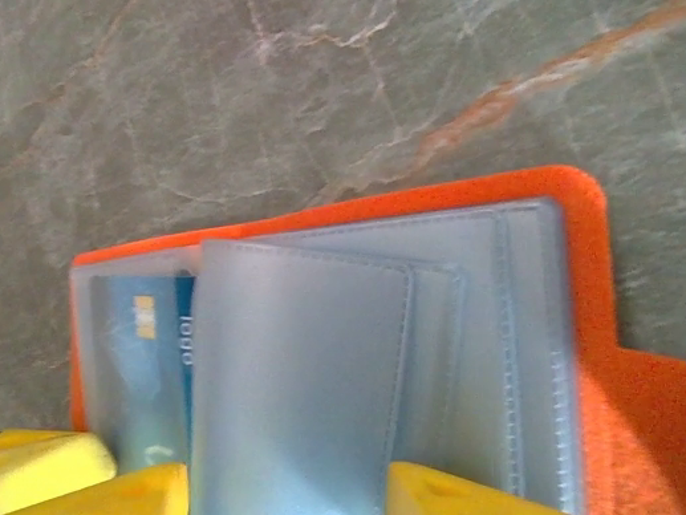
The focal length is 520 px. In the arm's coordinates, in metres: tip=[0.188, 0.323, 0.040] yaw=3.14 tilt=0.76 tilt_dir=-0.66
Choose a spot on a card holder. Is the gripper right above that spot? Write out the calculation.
Card holder: pixel (300, 337)
Going straight down, the gripper lands at: (326, 468)
Gap right in the picture ≈ -0.005 m
Gap up in the picture ≈ 0.026 m
Picture right, in the arm's axes = (cos(yaw), sin(yaw)) = (cos(3.14), sin(3.14)) = (-1.000, 0.002)
Picture up, in the arm's axes = (-sin(yaw), cos(yaw)) = (-0.002, -1.000)
Move = gap right · picture right + gap up · picture up = -0.005 · (-1.000, 0.002) + 0.026 · (-0.002, -1.000) = (0.005, -0.026) m
New position = tip + move = (0.188, 0.323) + (0.005, -0.026) = (0.193, 0.297) m
Length of the move = √(0.005² + (-0.026)²) = 0.026 m
Lined up (within 0.02 m)? 0.026 ≥ 0.02, so no
